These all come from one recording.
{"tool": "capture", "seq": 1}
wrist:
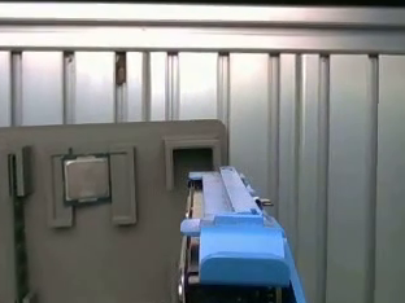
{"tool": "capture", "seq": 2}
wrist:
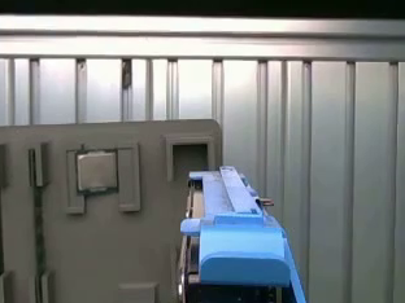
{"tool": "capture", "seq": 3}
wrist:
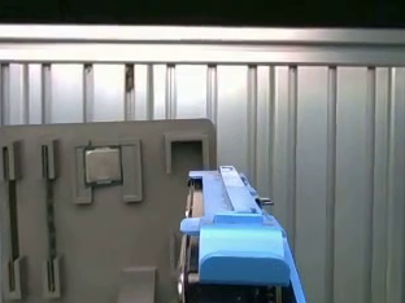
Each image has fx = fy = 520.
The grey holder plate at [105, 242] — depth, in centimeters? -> 50 cm
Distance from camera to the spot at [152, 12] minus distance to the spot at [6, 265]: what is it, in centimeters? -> 85 cm
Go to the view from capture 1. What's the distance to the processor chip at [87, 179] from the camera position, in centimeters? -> 38 cm
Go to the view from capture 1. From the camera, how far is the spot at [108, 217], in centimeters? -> 39 cm
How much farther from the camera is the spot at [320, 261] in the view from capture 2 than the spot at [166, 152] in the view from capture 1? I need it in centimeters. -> 10 cm
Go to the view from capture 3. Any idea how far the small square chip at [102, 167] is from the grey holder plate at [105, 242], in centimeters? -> 7 cm
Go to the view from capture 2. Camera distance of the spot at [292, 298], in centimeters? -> 11 cm
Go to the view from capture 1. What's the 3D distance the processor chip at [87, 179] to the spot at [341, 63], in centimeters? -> 22 cm
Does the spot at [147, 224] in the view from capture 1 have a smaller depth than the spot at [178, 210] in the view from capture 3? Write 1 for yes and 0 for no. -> 1
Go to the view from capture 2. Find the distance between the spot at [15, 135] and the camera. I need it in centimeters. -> 44 cm
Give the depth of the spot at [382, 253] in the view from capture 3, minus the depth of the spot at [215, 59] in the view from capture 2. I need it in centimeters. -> 7 cm
